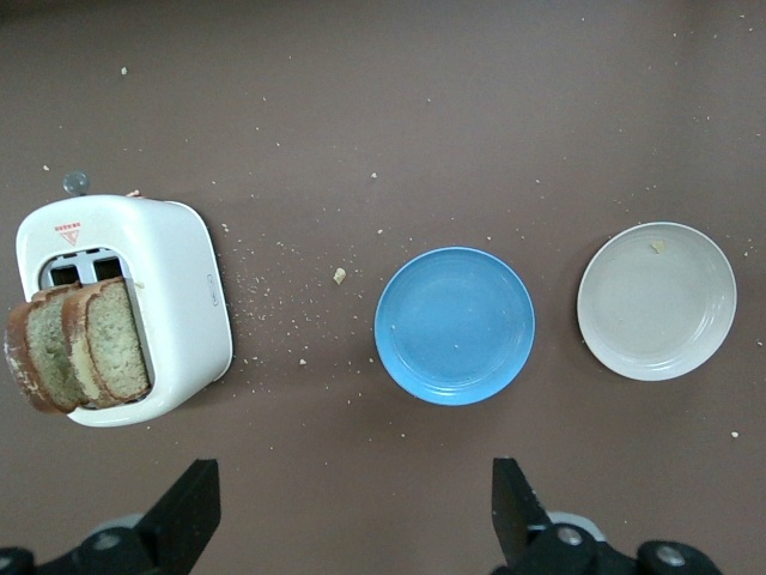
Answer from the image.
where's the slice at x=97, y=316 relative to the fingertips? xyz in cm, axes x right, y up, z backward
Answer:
(-23.2, 4.2, -22.0)
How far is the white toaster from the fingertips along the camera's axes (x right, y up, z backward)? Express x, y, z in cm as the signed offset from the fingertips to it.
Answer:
(-26.4, 11.2, -25.9)
